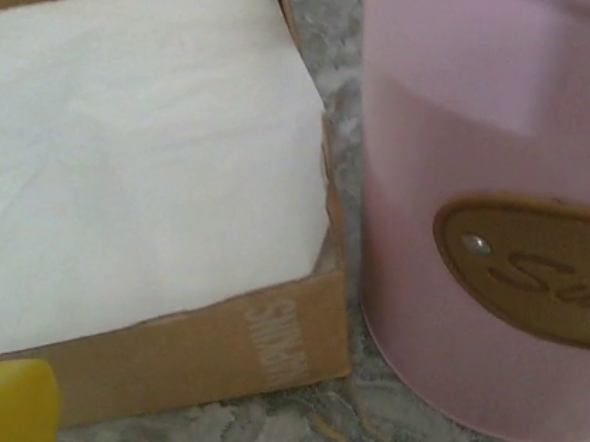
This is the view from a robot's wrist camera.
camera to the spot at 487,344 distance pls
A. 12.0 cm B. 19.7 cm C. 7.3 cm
A
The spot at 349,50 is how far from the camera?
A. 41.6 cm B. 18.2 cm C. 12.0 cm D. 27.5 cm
D
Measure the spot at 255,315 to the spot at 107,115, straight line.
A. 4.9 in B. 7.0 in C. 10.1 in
A
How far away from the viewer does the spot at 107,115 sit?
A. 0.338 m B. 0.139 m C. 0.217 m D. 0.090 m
C
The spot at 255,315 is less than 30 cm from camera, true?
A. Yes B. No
A
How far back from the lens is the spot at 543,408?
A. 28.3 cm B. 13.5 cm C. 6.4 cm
B
